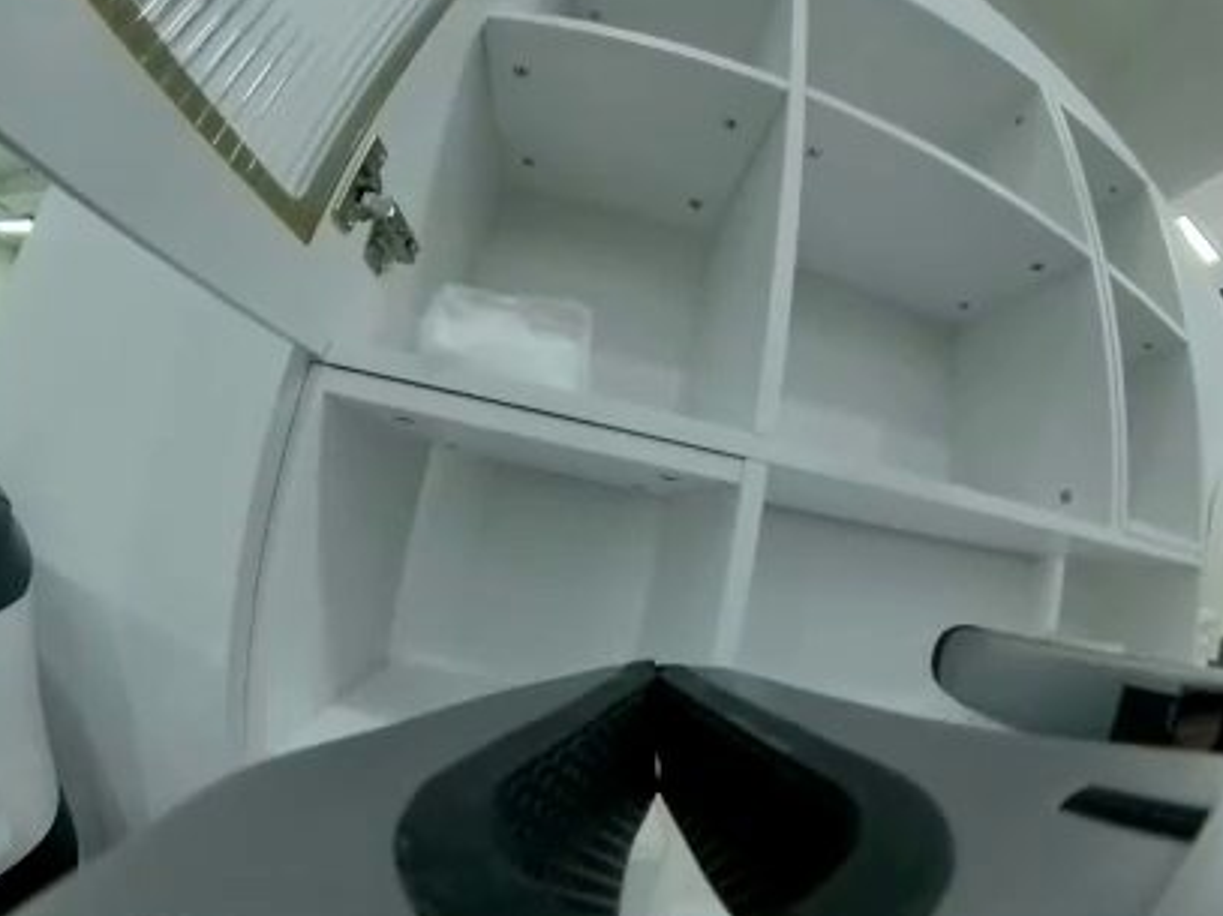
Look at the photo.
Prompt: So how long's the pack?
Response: Around 0.106 m.

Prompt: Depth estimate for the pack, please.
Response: Around 0.265 m.

